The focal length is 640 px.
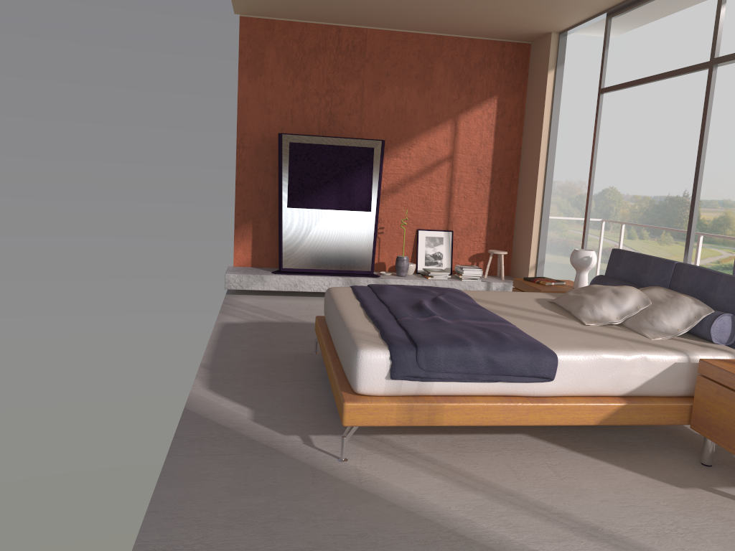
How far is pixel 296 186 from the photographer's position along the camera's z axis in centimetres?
719

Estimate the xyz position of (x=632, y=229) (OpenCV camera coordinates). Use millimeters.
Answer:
(9474, -1654, 22738)

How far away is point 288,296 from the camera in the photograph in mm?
7388

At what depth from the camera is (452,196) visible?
26.0 ft

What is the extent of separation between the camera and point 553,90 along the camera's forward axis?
23.9 feet

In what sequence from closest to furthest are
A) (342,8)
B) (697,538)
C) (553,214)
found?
(697,538)
(342,8)
(553,214)

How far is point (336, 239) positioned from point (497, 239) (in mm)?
2150

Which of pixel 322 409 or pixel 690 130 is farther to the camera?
pixel 690 130

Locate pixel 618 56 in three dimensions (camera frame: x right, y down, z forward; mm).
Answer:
(8833, -7721, 22412)

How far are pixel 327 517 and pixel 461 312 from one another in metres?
1.75

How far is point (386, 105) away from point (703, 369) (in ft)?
17.1

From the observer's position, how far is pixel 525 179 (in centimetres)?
779

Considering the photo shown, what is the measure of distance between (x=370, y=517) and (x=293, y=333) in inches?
124

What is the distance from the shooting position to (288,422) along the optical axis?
3.64 m

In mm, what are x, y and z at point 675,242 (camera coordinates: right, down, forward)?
(10668, -1133, 22079)

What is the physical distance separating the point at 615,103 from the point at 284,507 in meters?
23.0

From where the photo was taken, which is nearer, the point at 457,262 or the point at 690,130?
the point at 457,262

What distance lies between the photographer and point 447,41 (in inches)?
299

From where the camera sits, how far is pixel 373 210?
7348 millimetres

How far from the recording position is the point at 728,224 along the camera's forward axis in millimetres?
21211

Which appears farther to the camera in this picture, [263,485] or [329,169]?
[329,169]

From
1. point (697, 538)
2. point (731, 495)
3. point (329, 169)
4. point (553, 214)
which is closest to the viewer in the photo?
point (697, 538)

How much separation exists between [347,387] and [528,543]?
122 centimetres
